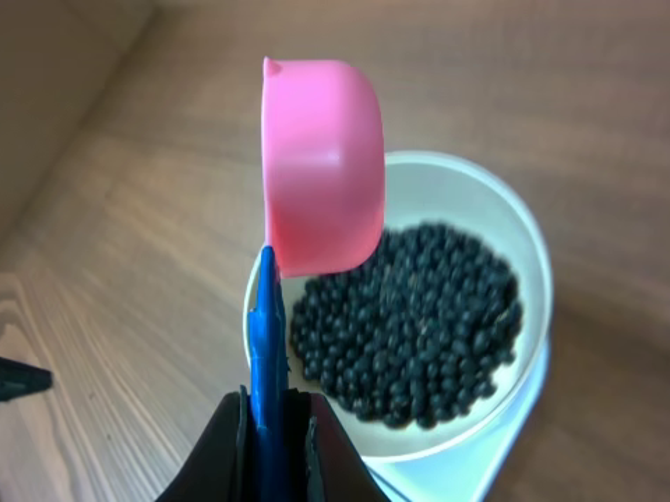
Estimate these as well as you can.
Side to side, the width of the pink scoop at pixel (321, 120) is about 35 mm.
